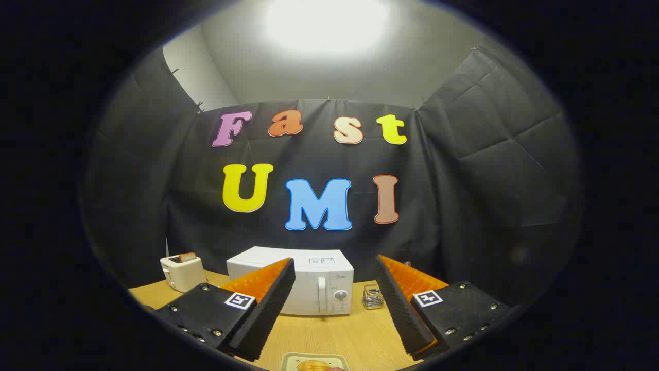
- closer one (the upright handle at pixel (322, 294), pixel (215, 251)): upright handle at pixel (322, 294)
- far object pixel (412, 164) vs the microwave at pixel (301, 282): pixel (412, 164)
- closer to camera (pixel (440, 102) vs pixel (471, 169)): pixel (471, 169)
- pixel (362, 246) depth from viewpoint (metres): 0.81
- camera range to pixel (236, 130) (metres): 0.90
